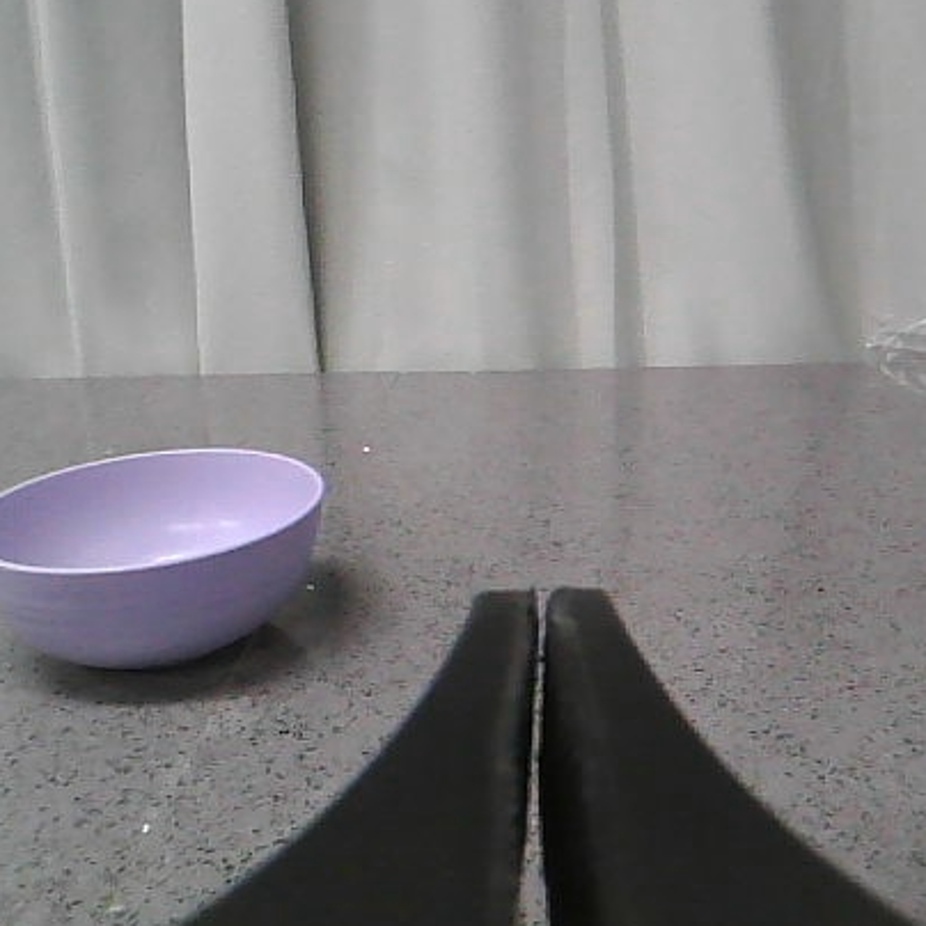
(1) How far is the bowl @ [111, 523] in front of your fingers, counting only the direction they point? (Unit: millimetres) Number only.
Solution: 339
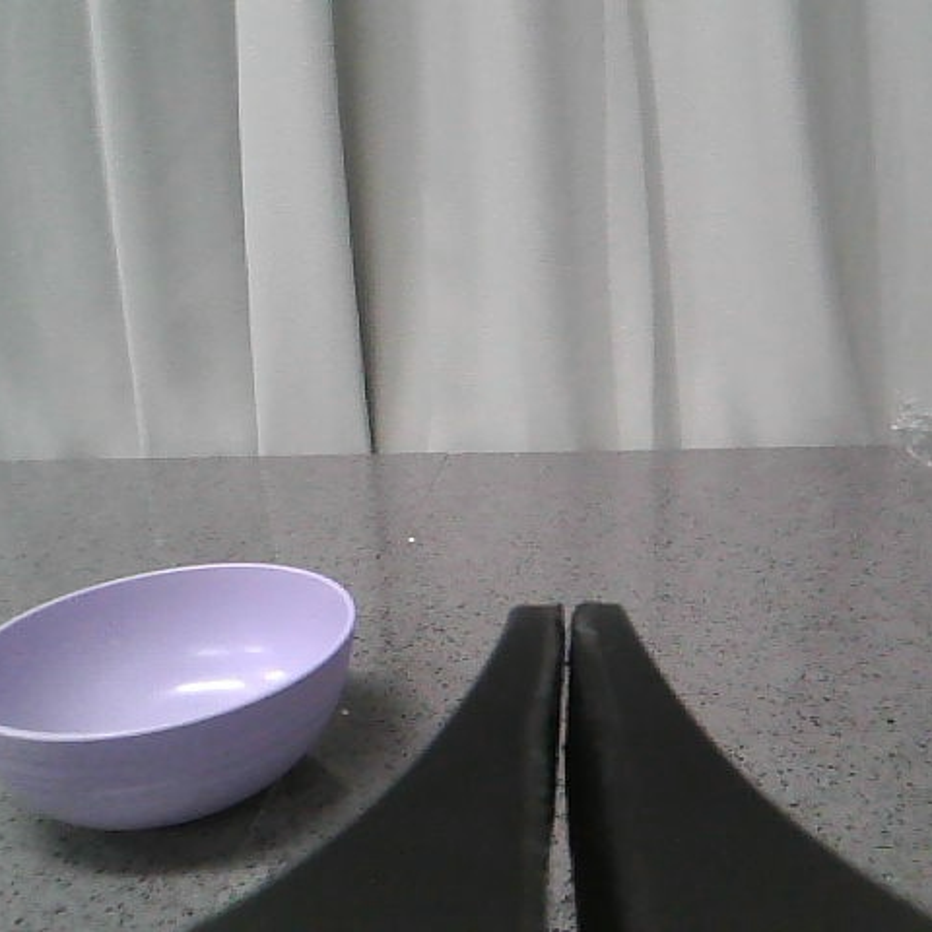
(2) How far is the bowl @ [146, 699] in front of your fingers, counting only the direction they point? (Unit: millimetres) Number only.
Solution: 221
